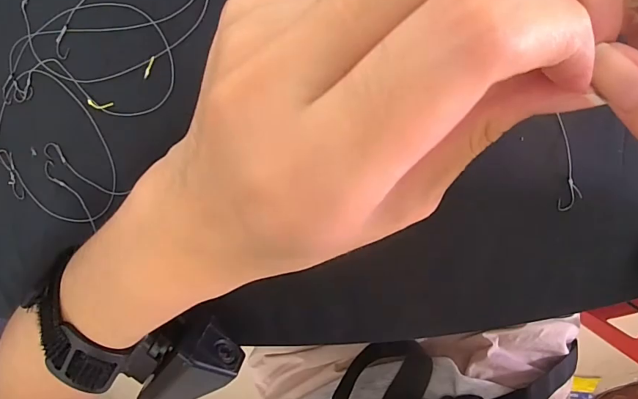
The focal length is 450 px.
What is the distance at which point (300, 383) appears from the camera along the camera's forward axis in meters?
0.429

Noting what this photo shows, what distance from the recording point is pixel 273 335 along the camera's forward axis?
0.709 feet

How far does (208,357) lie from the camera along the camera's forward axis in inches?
7.40

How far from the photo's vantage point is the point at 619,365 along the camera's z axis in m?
1.075

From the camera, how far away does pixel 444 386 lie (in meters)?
0.377

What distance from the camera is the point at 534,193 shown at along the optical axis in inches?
7.58

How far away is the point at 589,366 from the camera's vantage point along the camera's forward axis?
3.467 ft

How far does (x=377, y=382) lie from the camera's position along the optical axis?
0.399m
